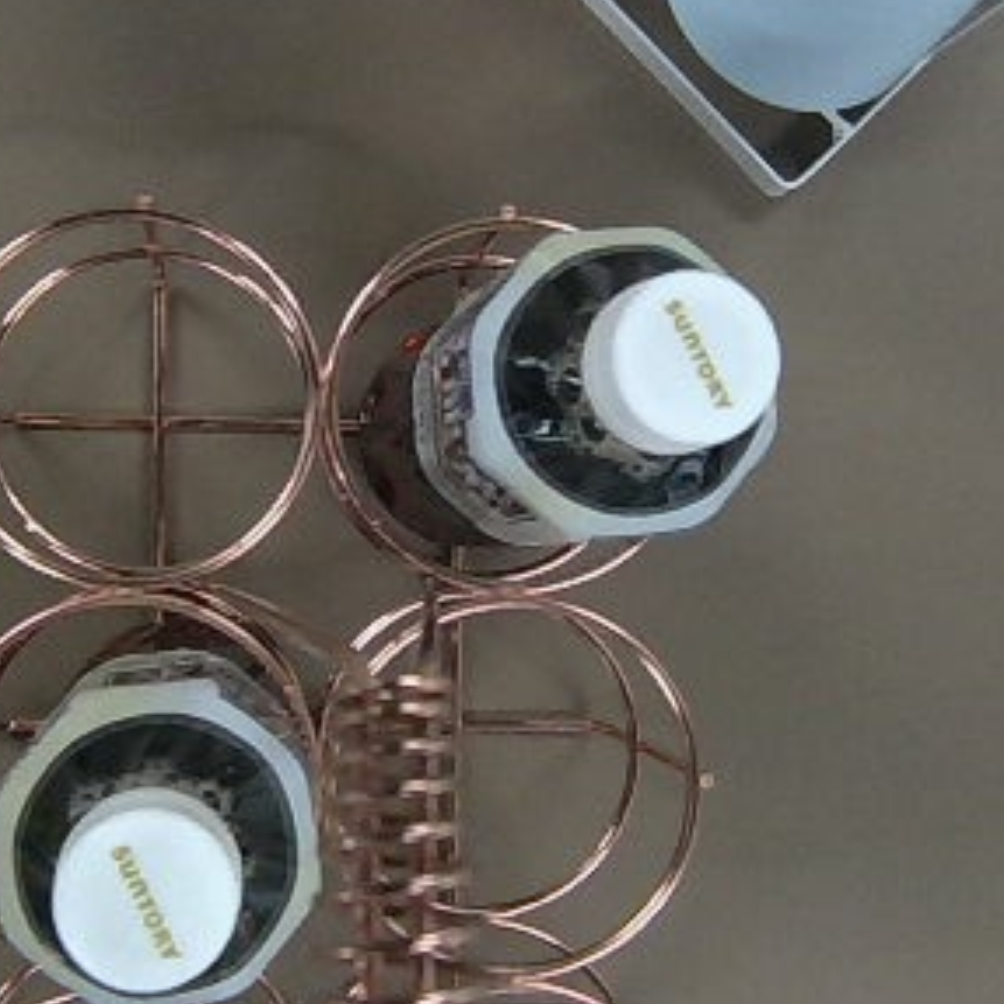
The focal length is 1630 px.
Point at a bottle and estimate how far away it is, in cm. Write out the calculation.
Location: (592, 400)
Endpoints: (570, 232), (570, 540)
Span in pixels = 540 - 232 = 308 px
Real span ≈ 6.0 cm
Depth = focal length * real span / span in pixels = 1630 * 6.0 / 308 = 31.8 cm
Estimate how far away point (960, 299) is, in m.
0.48
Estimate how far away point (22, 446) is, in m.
0.46
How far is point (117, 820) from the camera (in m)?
0.25
